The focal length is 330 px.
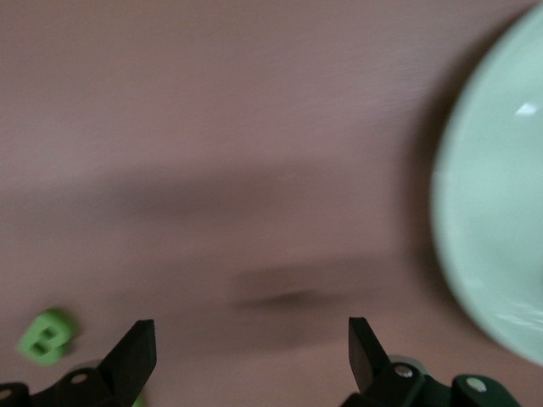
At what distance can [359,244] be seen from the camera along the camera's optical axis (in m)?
0.18

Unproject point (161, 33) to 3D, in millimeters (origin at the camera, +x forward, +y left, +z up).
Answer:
(170, 58, 89)

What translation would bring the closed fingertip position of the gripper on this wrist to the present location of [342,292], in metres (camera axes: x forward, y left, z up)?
(0.026, -0.051, 0.009)

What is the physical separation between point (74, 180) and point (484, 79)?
8.42 inches

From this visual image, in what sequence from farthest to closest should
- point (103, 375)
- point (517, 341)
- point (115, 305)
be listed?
1. point (115, 305)
2. point (517, 341)
3. point (103, 375)

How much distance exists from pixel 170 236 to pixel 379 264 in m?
0.12

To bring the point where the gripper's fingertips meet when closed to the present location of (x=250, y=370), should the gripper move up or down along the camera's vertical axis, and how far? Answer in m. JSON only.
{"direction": "down", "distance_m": 0.043}

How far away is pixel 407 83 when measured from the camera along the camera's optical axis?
16.9cm

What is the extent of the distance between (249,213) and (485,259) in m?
0.13

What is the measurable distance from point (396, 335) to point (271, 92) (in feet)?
0.51

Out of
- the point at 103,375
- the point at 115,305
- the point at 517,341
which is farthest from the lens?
the point at 115,305

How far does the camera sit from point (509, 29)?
0.16 m

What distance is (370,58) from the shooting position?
168 millimetres

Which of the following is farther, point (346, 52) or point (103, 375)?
point (346, 52)

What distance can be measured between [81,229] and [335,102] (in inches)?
6.33

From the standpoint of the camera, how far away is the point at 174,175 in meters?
0.18

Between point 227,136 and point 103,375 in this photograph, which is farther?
point 227,136

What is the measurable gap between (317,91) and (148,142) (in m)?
0.10

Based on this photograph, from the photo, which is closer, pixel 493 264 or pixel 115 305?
pixel 493 264

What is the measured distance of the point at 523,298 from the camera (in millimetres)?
178

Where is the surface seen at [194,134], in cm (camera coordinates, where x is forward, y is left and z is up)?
(17.8, 4.3, 3.8)

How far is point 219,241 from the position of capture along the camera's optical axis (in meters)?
0.19

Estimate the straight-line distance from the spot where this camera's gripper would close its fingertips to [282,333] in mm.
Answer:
41

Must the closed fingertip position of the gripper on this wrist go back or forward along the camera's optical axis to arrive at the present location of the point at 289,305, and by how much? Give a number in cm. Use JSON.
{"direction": "forward", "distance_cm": 2.9}

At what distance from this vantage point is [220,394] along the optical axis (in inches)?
8.12

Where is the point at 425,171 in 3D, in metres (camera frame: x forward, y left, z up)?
(0.175, -0.081, 0.018)

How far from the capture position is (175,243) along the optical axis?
0.620 ft
